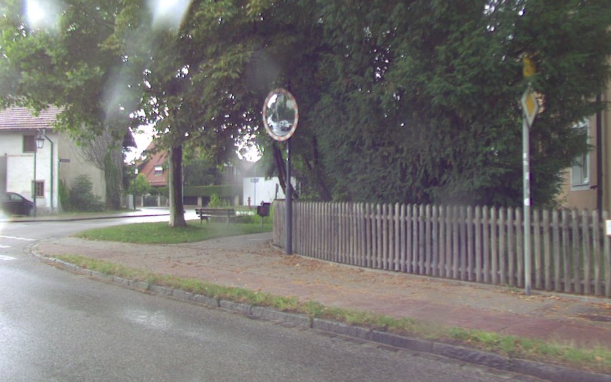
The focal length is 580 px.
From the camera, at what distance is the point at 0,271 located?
33.3ft

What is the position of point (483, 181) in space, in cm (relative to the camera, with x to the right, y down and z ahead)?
(237, -13, 795)

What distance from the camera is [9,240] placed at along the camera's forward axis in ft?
56.3

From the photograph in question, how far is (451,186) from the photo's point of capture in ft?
27.9

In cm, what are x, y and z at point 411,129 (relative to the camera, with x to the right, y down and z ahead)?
(153, -87, 853)

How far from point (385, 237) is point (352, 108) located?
199 cm

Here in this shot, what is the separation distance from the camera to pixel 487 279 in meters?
7.93

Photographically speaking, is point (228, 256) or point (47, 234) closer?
point (228, 256)

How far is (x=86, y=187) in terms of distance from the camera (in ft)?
120

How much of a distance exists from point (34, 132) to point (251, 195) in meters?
23.9

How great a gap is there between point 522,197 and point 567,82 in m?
1.79

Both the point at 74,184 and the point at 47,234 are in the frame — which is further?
the point at 74,184

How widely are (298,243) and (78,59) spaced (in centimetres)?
815

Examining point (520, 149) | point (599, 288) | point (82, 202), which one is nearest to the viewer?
point (599, 288)

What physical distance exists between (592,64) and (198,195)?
5046cm

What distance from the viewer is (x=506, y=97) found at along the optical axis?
870 cm

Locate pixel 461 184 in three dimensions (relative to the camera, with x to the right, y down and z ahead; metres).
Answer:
(2.16, -0.10, 8.26)

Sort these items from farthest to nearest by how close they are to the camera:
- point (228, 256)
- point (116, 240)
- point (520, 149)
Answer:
1. point (116, 240)
2. point (228, 256)
3. point (520, 149)

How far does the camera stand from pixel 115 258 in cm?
1157

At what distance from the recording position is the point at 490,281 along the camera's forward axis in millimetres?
7771

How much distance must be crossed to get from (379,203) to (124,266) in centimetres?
449

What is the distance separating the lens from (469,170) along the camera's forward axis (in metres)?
8.24

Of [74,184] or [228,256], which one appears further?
[74,184]
